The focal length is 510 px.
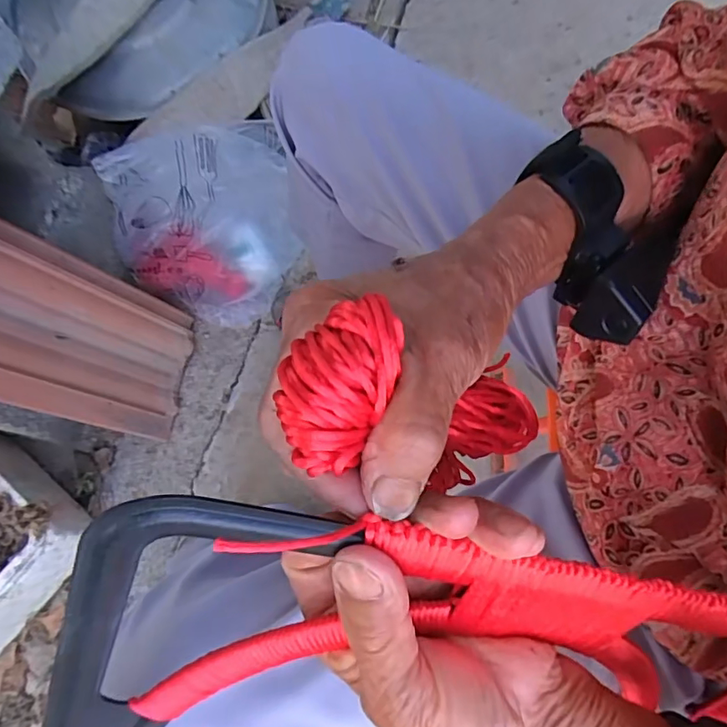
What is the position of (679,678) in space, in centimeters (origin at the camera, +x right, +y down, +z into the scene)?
(17.2, 17.0, 25.8)

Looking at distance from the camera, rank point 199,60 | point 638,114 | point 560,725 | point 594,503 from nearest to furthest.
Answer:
point 560,725, point 638,114, point 594,503, point 199,60

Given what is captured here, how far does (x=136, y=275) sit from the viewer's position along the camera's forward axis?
2.827 ft

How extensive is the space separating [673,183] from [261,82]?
0.82 meters

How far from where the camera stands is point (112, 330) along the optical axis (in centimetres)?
75.3

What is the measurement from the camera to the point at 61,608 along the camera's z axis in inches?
29.30

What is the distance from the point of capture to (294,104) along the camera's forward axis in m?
0.42

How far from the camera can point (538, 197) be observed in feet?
0.74

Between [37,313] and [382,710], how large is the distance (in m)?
0.68

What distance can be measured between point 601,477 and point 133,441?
723 mm

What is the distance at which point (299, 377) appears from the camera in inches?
5.84

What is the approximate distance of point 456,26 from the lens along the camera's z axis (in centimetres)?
95.2

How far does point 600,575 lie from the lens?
0.18m

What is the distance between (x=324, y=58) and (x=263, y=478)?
54.4 centimetres

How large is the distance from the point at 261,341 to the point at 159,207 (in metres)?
0.25

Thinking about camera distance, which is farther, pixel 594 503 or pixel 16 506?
pixel 16 506

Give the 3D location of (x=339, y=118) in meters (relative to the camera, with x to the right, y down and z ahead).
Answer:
(-0.016, -0.198, 0.419)

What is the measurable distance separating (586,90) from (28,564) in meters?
0.78

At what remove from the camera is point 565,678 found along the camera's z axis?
7.52 inches

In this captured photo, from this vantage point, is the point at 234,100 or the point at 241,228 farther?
the point at 234,100

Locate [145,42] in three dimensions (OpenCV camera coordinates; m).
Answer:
(-0.344, -0.520, 0.873)

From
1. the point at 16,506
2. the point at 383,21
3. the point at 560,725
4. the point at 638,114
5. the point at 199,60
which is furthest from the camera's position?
the point at 383,21

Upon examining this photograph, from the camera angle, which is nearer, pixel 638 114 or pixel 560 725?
pixel 560 725
